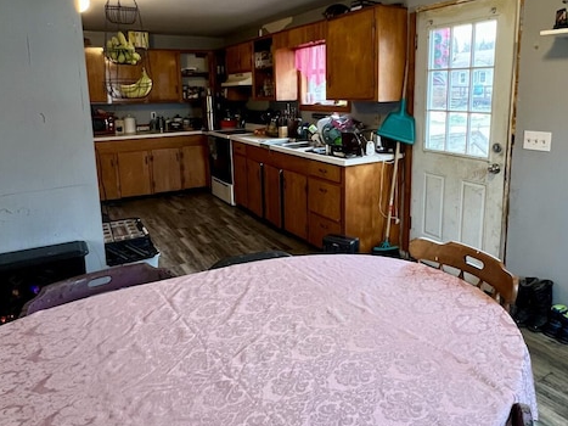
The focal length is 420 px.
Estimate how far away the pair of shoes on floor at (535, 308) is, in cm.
253.9
